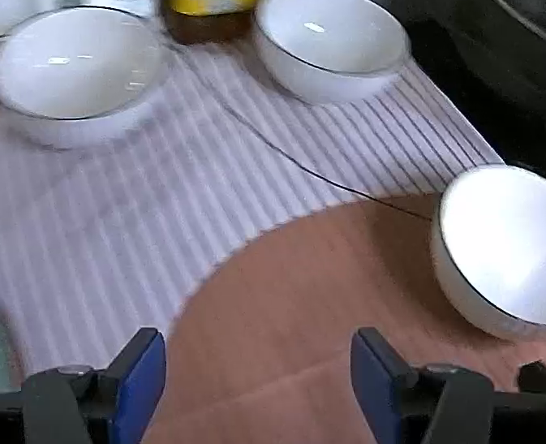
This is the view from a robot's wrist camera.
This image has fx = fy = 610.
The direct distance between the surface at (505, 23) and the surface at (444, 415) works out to 0.444 m.
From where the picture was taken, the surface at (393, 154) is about 0.464 m away.
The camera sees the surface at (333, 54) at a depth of 0.497 m.
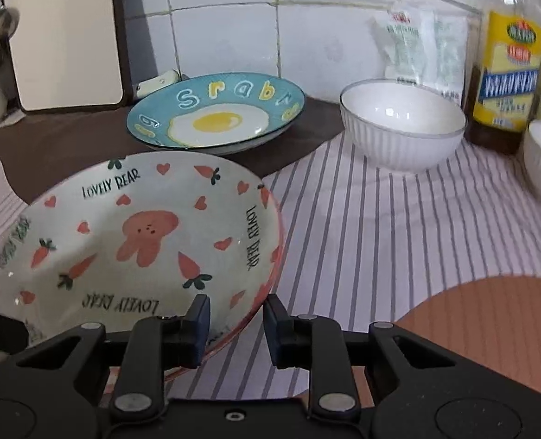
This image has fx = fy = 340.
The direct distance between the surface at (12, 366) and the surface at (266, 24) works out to 0.448 m.
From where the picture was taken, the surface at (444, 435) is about 0.045 m away.
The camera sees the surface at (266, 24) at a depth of 0.397 m.
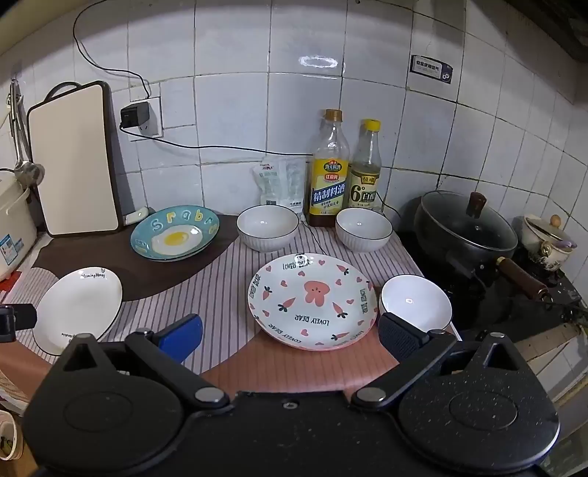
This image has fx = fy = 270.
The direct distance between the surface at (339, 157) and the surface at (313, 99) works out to 0.139 m.
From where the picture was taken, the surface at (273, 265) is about 0.474 m away.
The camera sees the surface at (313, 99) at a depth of 0.521 m.
